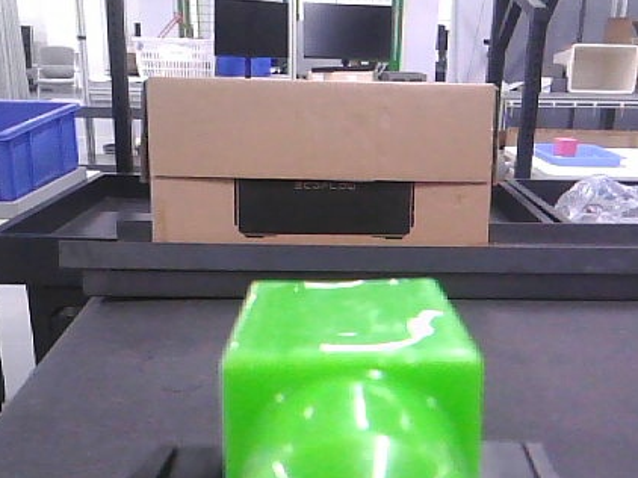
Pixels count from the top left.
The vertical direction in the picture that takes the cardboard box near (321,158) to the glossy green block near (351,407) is down.
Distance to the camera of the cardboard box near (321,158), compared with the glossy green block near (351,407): farther.
